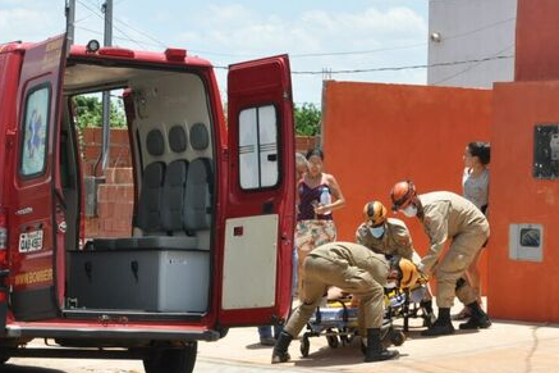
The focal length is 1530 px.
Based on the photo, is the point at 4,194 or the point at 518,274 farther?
the point at 518,274

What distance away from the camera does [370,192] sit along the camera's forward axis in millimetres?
17973

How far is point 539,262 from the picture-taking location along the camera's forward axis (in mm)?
15029

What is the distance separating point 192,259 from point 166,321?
2.17ft

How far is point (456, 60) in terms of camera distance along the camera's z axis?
156 feet

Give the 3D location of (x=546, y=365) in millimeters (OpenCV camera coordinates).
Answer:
(2202, 1476, 12621)

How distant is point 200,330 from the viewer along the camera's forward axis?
12.0 metres

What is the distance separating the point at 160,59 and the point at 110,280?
1.99 metres

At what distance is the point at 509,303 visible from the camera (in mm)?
15261

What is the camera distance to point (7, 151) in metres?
11.4

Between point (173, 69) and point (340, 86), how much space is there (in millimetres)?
5975

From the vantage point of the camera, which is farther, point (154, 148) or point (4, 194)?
point (154, 148)

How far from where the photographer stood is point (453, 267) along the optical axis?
1436cm

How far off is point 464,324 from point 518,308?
0.78 meters

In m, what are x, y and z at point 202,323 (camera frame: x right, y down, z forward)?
(-0.61, 1.09, 12.10)

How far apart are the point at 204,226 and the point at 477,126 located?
250 inches

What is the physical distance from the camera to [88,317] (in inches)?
456

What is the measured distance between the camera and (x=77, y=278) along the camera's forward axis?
13.1 metres

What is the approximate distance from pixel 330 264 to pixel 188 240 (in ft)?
4.40

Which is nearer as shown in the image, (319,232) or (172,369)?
(172,369)

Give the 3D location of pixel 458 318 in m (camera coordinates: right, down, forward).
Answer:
(1.78, 1.31, 15.23)
